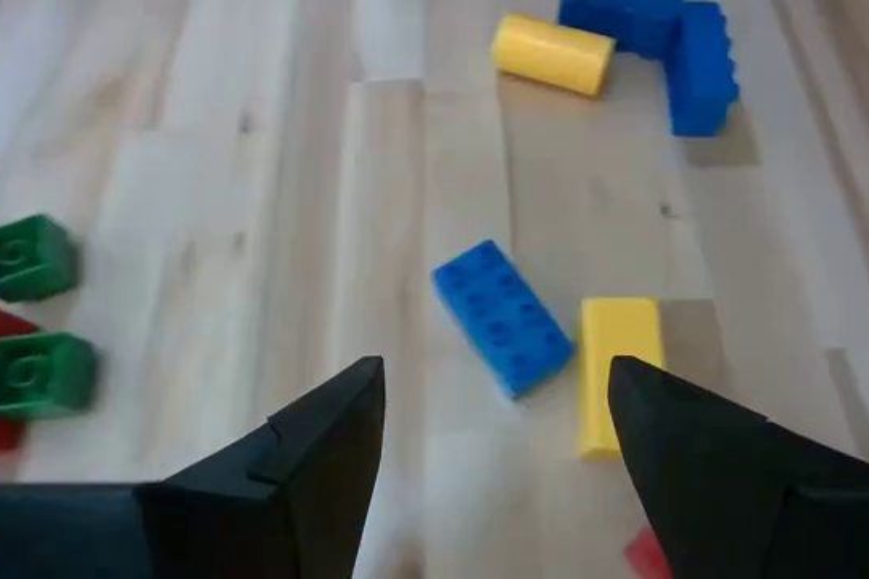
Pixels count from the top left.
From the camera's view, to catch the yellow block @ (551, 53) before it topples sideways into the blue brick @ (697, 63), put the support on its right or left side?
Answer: Right.
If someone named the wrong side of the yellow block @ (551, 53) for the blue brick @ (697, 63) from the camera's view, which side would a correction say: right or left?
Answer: Right.
